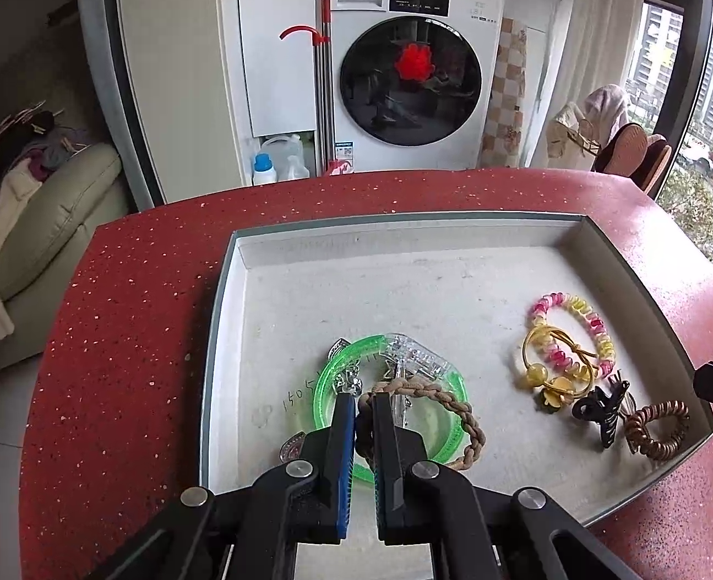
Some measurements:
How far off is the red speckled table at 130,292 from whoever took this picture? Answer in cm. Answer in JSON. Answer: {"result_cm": 23.5}
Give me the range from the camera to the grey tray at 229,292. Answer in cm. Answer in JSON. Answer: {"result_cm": 19.5}
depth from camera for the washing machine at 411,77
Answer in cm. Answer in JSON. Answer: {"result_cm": 97.3}
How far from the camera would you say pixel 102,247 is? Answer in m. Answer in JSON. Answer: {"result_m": 0.279}
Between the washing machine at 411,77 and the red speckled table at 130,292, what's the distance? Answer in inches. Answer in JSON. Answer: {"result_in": 42.9}
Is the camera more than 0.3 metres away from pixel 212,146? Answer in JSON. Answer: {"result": true}
